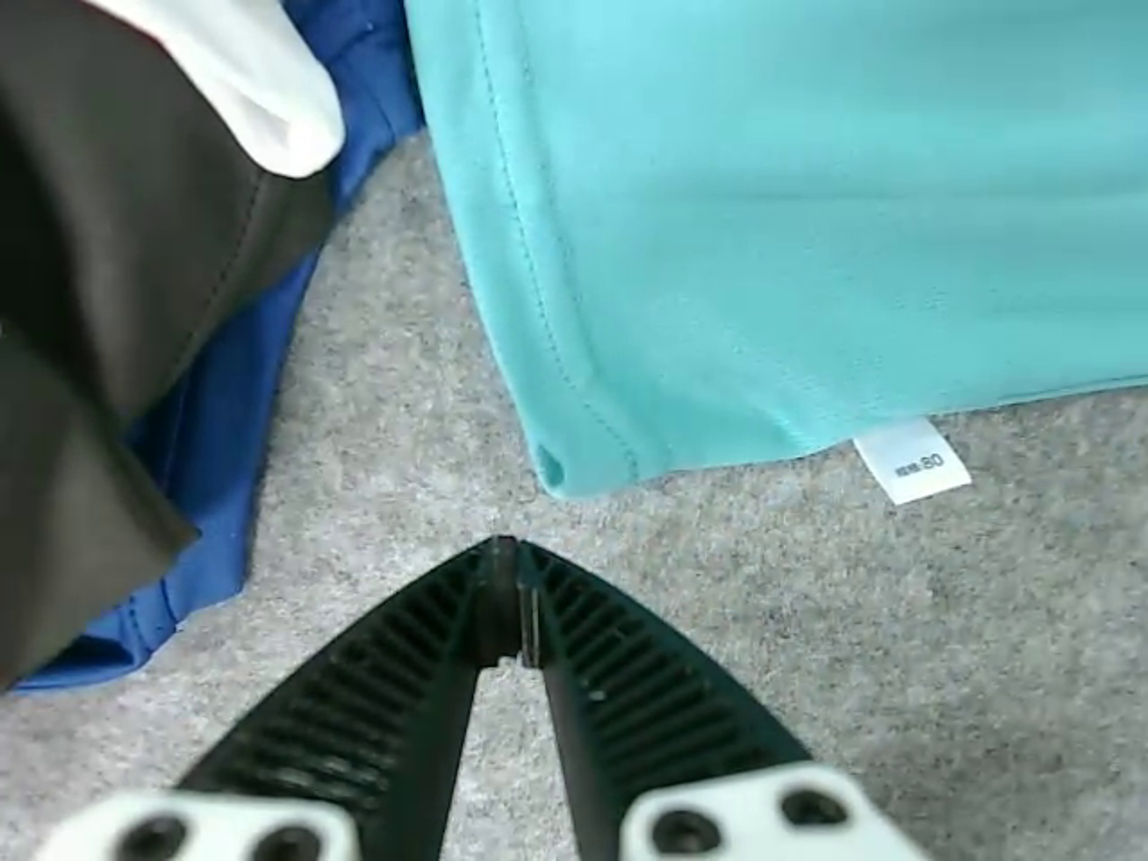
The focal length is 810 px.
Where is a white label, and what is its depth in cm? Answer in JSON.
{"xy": [913, 463], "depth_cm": 17.2}
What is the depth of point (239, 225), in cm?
12.7
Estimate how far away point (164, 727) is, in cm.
20.2
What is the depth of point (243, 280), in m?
0.134
